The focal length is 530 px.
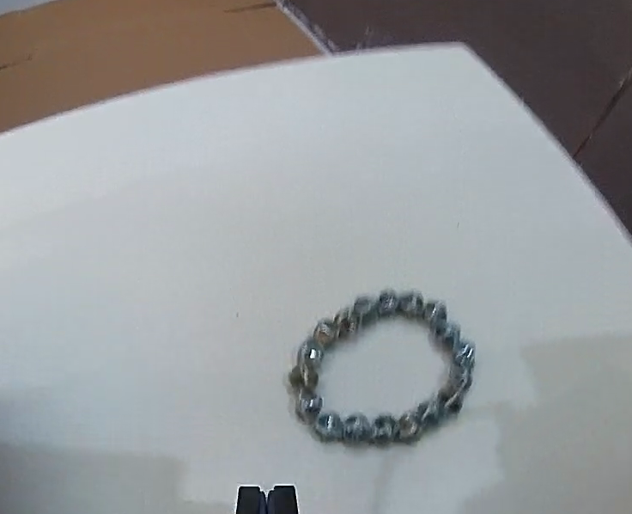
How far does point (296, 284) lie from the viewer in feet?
0.662

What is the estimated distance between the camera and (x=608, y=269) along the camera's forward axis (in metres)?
0.243

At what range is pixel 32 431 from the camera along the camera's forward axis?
150mm

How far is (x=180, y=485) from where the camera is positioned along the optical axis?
15.1cm

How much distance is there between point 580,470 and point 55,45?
3.762 feet

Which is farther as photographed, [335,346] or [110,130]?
[110,130]

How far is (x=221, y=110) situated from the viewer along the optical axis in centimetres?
24.9

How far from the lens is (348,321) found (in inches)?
7.61

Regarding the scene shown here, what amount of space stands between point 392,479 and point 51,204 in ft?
0.564

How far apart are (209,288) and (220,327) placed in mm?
17

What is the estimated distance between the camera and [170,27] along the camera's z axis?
104.2 centimetres

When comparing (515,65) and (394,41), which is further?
(394,41)

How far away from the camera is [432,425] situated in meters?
0.180

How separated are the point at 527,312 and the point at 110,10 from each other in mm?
1170

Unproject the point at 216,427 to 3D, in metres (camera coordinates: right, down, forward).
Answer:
(-0.032, 0.056, 0.165)

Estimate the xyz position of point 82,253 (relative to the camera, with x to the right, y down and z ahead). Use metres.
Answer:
(-0.089, -0.004, 0.191)

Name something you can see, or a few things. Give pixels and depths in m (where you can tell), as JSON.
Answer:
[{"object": "table", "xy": [129, 247], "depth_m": 0.196}, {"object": "bracelet", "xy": [383, 370]}]

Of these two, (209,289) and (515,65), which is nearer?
(209,289)
